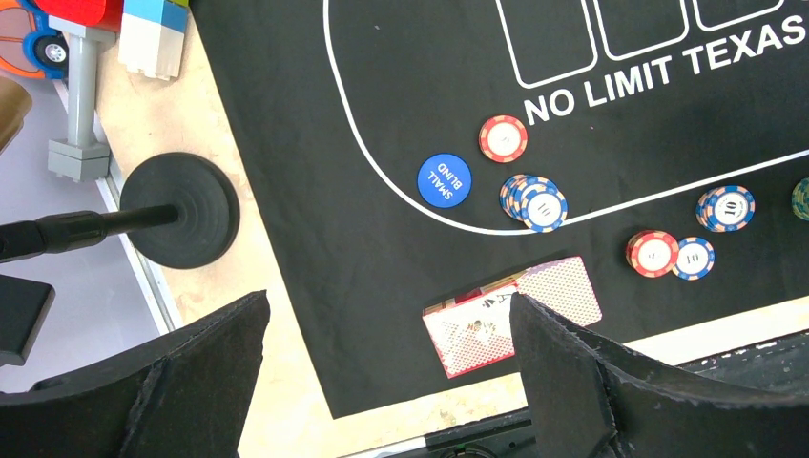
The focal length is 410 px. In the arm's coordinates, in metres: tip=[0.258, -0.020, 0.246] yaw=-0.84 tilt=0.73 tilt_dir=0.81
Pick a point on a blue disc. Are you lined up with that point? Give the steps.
Blue disc: at (445, 174)
Going straight down, the gripper lands at: (416, 230)
Offset right in the image ≈ 0.025 m
Offset up in the image ≈ 0.052 m
Image right, in the arm's axes = (cos(yaw), sin(yaw)) = (cos(-0.84), sin(-0.84)) = (0.667, -0.745)
Image up, in the arm's axes = (-sin(yaw), cos(yaw)) = (0.745, 0.667)
Move = offset right × image right + offset up × image up = 0.025 × (0.667, -0.745) + 0.052 × (0.745, 0.667) = (0.055, 0.016) m
Target = tip + move = (0.258, -0.020) + (0.055, 0.016) = (0.313, -0.004) m
Distance to move = √(0.055² + 0.016²) = 0.057 m
Lined up (within 0.02 m)? 0.057 ≥ 0.02, so no
